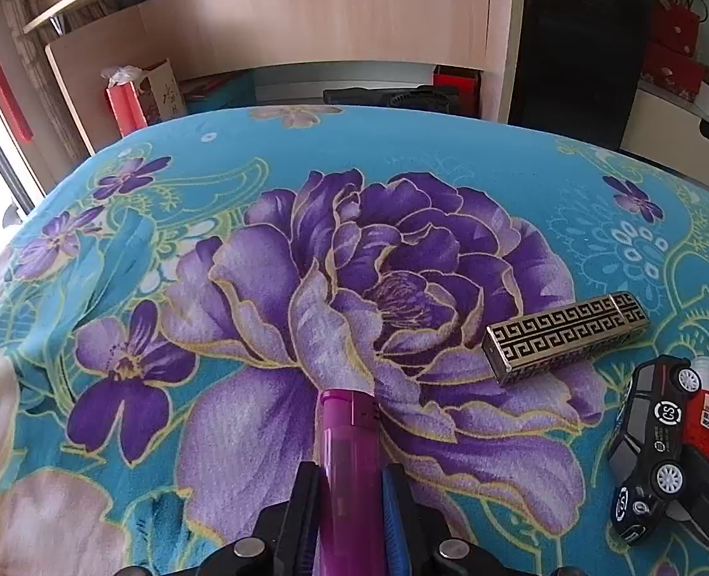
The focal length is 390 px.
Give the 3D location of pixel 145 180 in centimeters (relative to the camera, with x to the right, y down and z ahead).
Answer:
(-15.3, -8.7, 25.6)

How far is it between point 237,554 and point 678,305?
0.227 metres

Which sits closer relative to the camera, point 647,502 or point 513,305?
point 647,502

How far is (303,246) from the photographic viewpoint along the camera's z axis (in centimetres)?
18.8

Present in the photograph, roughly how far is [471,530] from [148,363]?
140 mm

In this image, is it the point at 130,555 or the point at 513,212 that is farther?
the point at 513,212

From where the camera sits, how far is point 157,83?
0.984m

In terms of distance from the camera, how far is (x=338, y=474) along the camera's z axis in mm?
103

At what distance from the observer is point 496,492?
0.109m

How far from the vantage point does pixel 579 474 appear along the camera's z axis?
0.110 metres

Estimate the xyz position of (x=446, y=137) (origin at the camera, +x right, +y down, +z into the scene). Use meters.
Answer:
(0.066, -0.112, 0.264)

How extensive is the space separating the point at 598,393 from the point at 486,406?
0.165 ft

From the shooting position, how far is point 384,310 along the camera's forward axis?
162mm

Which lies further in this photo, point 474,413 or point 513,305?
point 513,305

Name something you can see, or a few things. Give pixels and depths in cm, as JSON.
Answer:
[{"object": "translucent purple lighter", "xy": [347, 496], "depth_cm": 9.8}]

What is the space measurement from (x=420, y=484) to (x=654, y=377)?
9.6 centimetres

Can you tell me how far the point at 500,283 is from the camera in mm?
170

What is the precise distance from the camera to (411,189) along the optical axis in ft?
0.719
